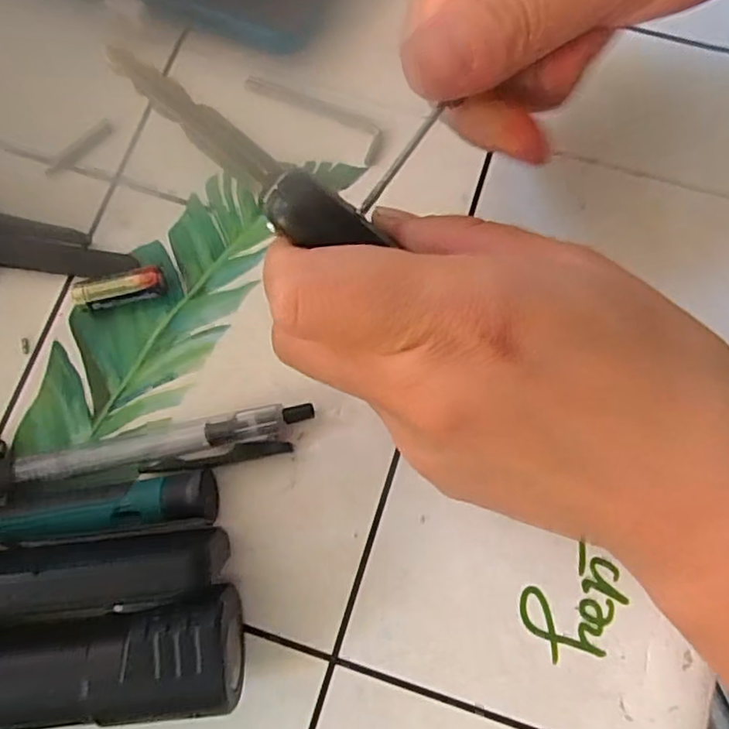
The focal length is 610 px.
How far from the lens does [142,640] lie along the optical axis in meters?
0.15

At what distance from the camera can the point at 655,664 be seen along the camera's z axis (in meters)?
0.17

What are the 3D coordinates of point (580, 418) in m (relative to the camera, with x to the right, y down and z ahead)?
(0.045, 0.011, 0.128)

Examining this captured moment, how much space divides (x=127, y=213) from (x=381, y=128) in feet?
0.30

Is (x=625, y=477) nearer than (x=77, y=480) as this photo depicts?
Yes

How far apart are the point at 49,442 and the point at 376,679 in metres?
0.12

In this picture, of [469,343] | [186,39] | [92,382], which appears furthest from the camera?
[186,39]

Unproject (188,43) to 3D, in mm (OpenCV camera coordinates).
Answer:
(-63, -115, 219)

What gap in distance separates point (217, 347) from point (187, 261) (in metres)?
0.03

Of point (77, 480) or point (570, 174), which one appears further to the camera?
point (570, 174)

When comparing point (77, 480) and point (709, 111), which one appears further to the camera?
point (709, 111)

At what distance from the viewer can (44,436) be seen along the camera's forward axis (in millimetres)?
190

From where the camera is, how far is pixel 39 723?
6.07 inches

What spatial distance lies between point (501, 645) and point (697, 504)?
74 millimetres

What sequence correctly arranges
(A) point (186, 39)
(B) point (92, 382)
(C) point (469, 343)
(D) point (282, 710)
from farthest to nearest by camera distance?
(A) point (186, 39)
(B) point (92, 382)
(D) point (282, 710)
(C) point (469, 343)

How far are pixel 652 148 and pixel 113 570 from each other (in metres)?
0.21

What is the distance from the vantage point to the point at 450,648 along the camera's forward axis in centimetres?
17.6

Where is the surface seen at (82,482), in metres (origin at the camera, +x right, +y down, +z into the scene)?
(-0.084, 0.035, 0.181)

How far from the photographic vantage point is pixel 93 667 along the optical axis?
0.510ft

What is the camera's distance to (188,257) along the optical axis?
20.4 centimetres

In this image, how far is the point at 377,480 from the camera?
0.19 metres

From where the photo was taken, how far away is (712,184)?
8.10 inches

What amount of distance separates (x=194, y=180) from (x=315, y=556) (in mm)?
132
